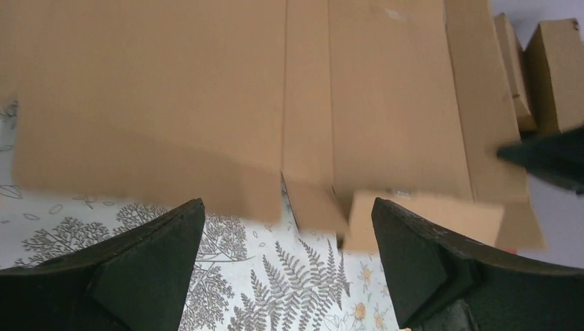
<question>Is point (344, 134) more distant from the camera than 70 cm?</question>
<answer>Nope</answer>
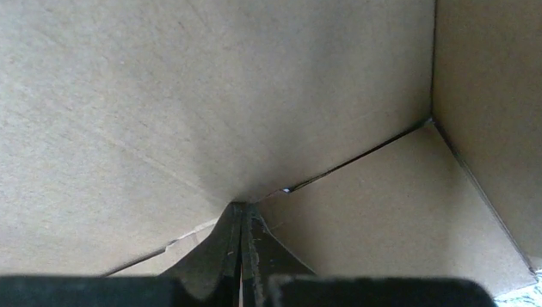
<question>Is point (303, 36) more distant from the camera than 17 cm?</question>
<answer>Nope</answer>
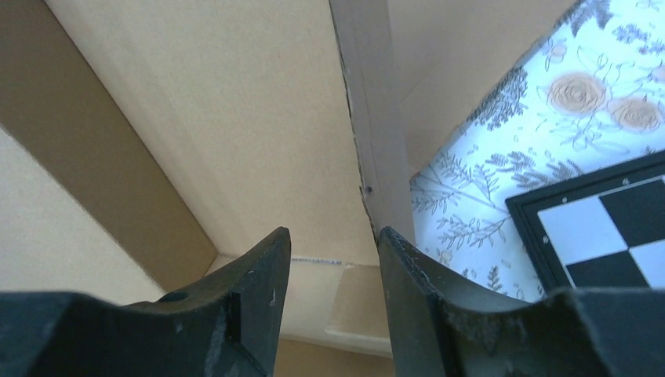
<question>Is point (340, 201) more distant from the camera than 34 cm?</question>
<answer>Nope</answer>
